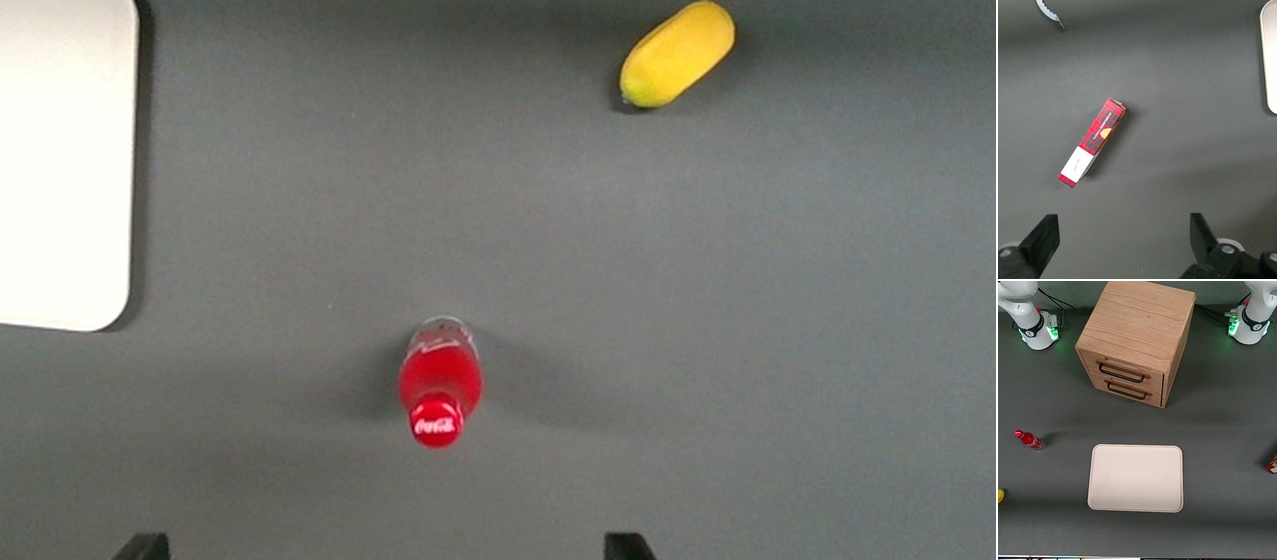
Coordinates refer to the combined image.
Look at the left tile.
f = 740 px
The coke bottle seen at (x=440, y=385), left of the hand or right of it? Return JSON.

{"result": "right"}

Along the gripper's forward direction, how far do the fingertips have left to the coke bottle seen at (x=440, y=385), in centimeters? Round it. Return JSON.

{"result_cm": 24}

